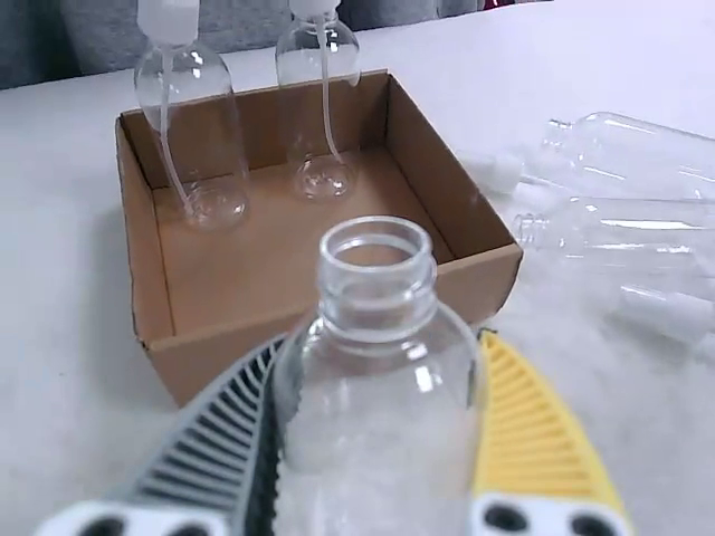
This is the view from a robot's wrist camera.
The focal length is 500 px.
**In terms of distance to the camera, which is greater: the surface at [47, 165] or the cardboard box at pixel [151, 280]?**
The surface at [47, 165].

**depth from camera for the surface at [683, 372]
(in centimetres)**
23.5 cm.

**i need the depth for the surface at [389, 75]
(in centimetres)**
29.7 cm.

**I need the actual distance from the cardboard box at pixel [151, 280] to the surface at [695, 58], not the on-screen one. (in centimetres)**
46.7 cm.

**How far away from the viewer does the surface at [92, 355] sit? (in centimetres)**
23.5 cm.

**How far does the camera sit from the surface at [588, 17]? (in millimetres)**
467 mm.

